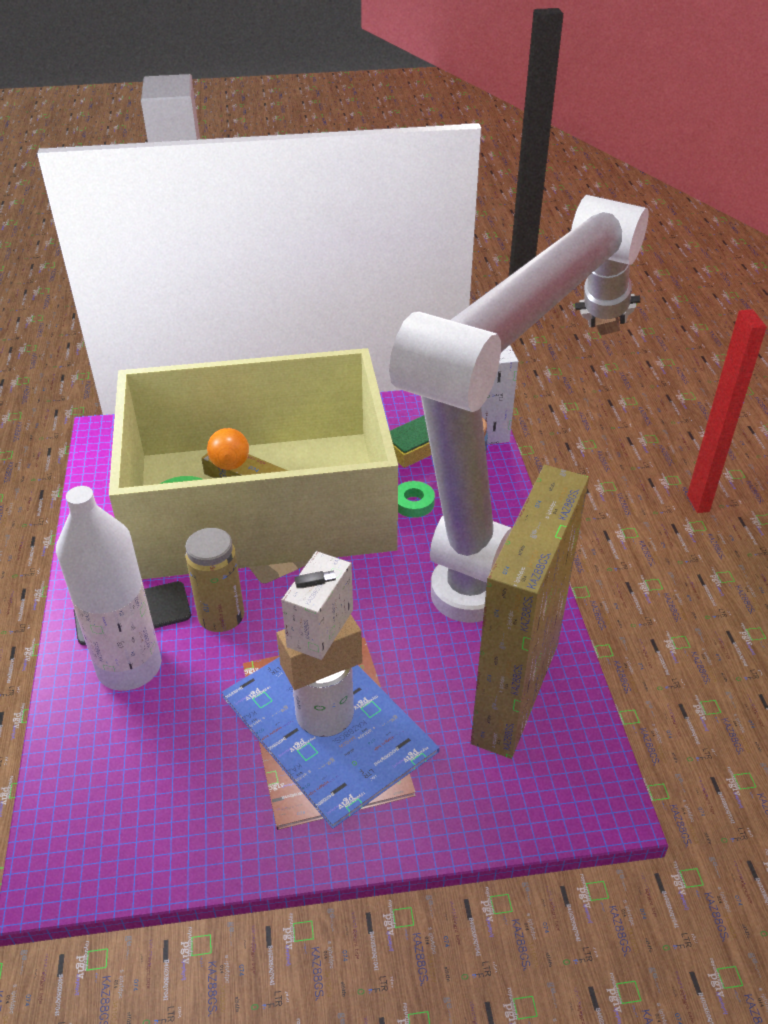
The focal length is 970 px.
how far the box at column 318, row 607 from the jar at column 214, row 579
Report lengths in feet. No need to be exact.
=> 1 ft.
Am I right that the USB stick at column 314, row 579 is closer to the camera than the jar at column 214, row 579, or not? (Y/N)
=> Y.
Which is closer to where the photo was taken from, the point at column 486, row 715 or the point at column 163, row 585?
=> The point at column 486, row 715.
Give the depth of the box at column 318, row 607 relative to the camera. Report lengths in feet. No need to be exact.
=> 3 ft.
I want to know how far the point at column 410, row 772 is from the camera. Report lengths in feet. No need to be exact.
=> 4 ft.
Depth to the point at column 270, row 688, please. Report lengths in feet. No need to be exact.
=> 4 ft.
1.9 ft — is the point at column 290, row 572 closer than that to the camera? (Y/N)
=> N.
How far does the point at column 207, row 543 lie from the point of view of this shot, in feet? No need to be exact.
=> 4 ft.
